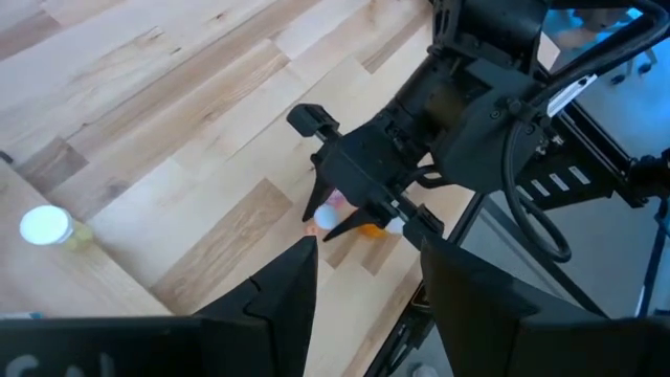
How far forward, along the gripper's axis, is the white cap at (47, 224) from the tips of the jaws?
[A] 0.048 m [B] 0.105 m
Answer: [B]
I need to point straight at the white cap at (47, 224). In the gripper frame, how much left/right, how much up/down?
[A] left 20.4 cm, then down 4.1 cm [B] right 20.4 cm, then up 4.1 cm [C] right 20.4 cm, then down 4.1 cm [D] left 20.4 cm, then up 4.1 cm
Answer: [A]
